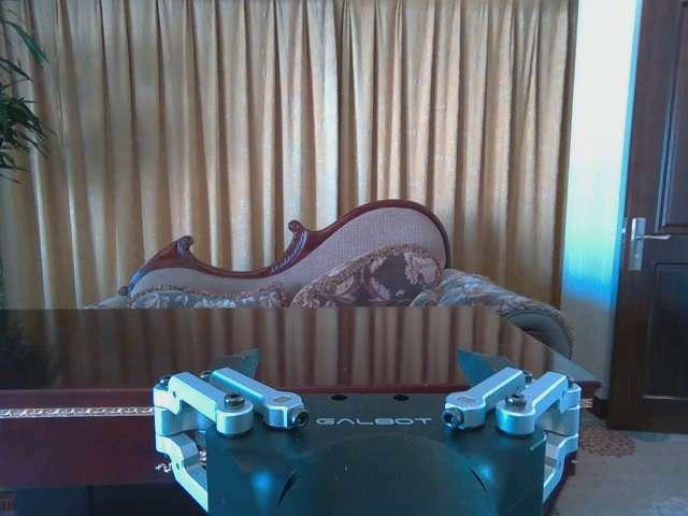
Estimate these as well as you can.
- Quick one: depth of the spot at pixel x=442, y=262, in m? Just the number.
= 2.188
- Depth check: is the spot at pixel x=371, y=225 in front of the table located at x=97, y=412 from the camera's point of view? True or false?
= false
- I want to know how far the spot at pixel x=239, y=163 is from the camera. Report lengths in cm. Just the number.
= 261.9
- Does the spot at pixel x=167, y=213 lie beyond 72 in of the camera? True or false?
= true
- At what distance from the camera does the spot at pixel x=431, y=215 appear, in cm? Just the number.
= 218.3
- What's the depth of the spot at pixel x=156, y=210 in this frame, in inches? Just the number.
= 104.1
